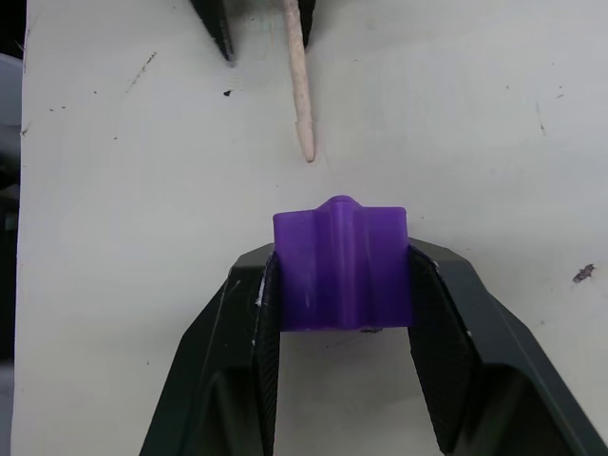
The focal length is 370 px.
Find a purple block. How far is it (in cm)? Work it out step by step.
Location: (340, 251)
Opposite edges: (339, 197), (345, 329)
Span in pixels = √((345 − 339)² + (329 − 197)²) = 132 px
Actual span ≈ 2.9 cm
Depth = focal length × actual span ÷ span in pixels = 370 × 2.9 ÷ 132 = 8.1 cm
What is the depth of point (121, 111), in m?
0.125
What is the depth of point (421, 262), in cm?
7.8
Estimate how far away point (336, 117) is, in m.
0.119
